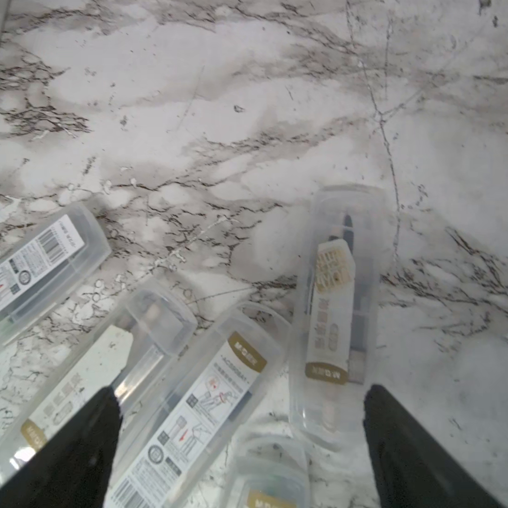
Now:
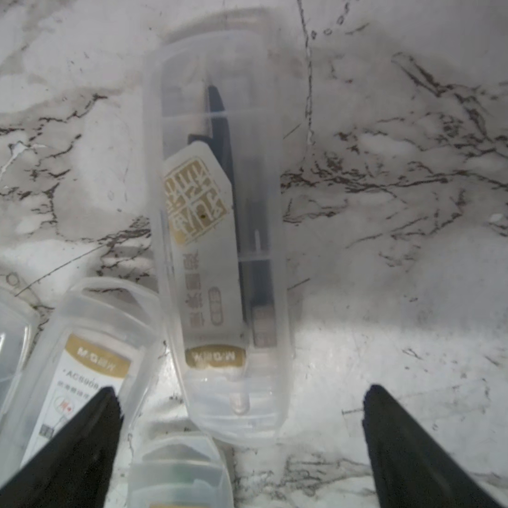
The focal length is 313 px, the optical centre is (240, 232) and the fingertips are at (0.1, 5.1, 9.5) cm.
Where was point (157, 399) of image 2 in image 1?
[260, 412]
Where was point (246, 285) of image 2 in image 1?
[353, 330]
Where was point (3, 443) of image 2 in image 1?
[158, 400]
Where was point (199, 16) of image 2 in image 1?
[342, 182]
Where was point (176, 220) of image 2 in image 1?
[320, 277]
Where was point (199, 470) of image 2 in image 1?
[290, 472]
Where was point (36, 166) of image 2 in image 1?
[229, 230]
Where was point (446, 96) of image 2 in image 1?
[476, 256]
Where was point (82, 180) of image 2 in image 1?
[253, 245]
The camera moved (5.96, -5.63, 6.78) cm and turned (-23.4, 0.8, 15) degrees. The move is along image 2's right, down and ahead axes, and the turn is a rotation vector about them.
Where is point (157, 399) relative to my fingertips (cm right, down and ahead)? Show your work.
In image 1: (260, 412)
Lens distortion: small
Corrected for the turn = (260, 412) rotated by (23.4, -0.8, -15) degrees = (278, 260)
Disparity in y = 260 - 399 = -139 px
Pixels from centre = 260 - 232 = 28 px
Depth = (focal length × move down - pixels from centre × move ahead) / disparity = (313 × (-5.63) - 28 × 6.78) / (-139) = (-1762.19 - 189.84) / (-139) = -1952.03 / (-139) = 14.0 cm
Right of the camera ≈ -3.7 cm
Down from the camera ≈ 7.0 cm
Offset = (right, down, depth) - fingertips = (-3.7, 7.0, 14.0) - (0.1, 5.1, 9.5) = (-3.8, 1.9, 4.5) cm
Would the fingertips close on that exact spot? no
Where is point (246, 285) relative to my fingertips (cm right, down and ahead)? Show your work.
In image 1: (353, 330)
Lens distortion: small
Corrected for the turn = (353, 330) rotated by (23.4, -0.8, -15) degrees = (350, 169)
Disparity in y = 169 - 285 = -116 px
Pixels from centre = 169 - 232 = -63 px
Depth = (focal length × move down - pixels from centre × move ahead) / disparity = (313 × (-5.63) - (-63) × 6.78) / (-116) = (-1762.19 - (-427.14)) / (-116) = -1335.05 / (-116) = 11.5 cm
Right of the camera = (x - centre x) × depth / focal length = (246 - 240) × 11.5 / 313 = 0.2 cm
Down from the camera = (y - centre y) × depth / focal length = (285 - 232) × 11.5 / 313 = 1.9 cm
Offset = (right, down, depth) - fingertips = (0.2, 1.9, 11.5) - (0.1, 5.1, 9.5) = (0.1, -3.2, 2.0) cm
Would the fingertips close on that exact spot? no
